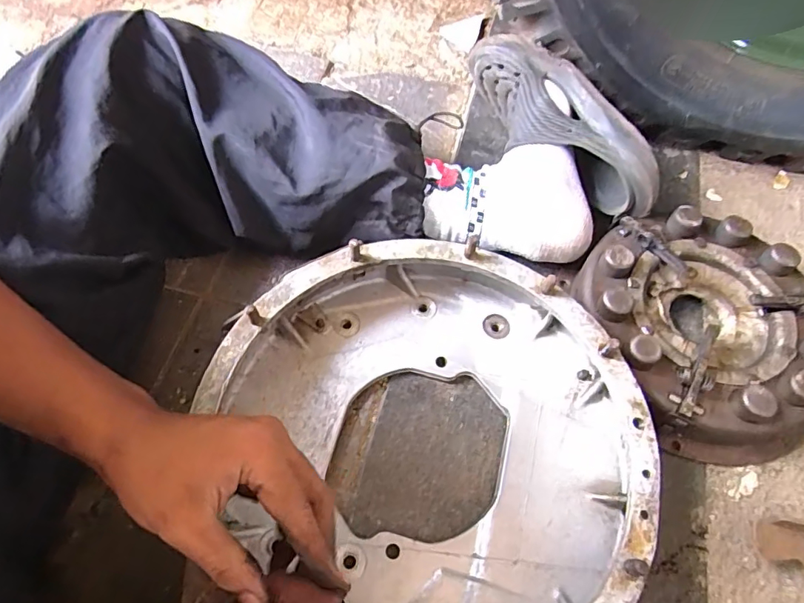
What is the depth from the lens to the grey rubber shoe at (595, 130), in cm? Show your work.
Opposite edges: (468, 61), (659, 186)
Actual size across the view ≈ 25.3 cm
Size in the image = √((659 − 468)² + (186 − 61)²) = 228 px
Focal length ≈ 510 px
Distance = focal length × actual size ÷ size in the image = 510 × 25.3 ÷ 228 = 56.6 cm
